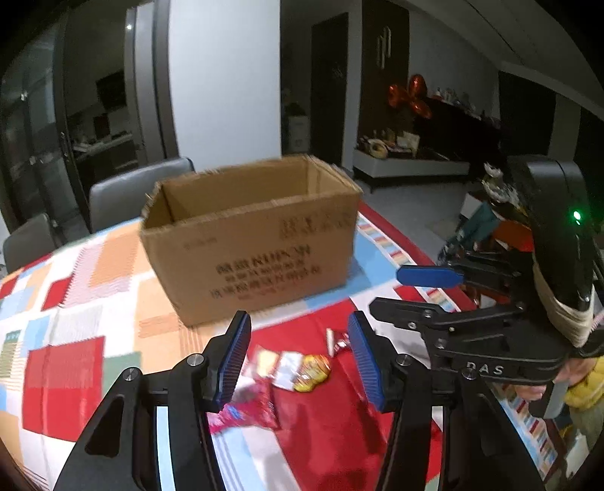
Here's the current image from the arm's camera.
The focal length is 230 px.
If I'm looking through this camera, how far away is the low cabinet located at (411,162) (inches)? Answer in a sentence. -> In this image, the depth of the low cabinet located at (411,162) is roughly 84.2 in.
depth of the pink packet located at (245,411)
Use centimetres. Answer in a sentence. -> The z-distance from the camera to the pink packet located at (245,411) is 17.8 cm.
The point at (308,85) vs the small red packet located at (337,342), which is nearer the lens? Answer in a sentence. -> Of the point at (308,85) and the small red packet located at (337,342), the shallower in depth is the small red packet located at (337,342).
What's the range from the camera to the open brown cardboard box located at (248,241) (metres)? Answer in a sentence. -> Seen from the camera, the open brown cardboard box located at (248,241) lies at a depth of 0.220 m.
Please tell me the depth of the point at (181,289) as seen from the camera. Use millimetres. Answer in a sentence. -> From where the picture was taken, the point at (181,289) is about 225 mm away.
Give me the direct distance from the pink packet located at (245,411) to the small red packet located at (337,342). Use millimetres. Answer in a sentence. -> Taking depth into account, the pink packet located at (245,411) and the small red packet located at (337,342) are 128 mm apart.
